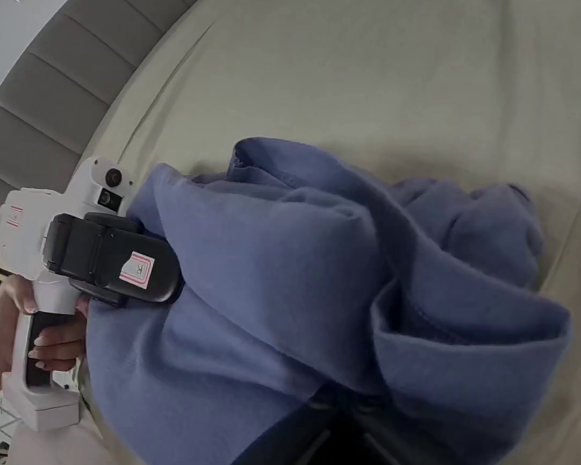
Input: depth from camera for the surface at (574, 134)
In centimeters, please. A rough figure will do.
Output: 8
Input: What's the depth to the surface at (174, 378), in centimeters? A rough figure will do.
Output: 13
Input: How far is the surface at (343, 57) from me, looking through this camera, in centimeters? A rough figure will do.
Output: 17
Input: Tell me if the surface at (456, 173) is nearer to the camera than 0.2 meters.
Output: yes
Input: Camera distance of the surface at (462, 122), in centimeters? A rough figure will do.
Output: 11
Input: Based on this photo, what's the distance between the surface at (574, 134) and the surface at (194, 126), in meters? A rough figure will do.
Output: 0.27
